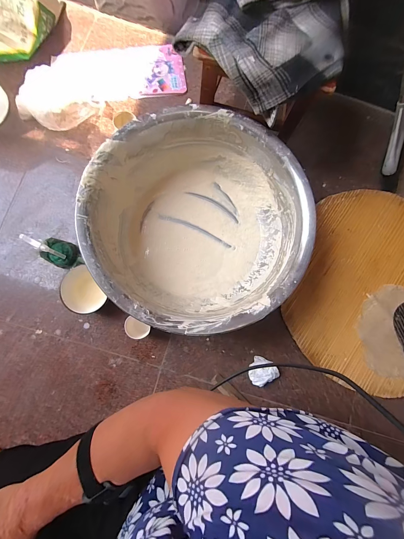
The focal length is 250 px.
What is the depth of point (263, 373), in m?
0.754
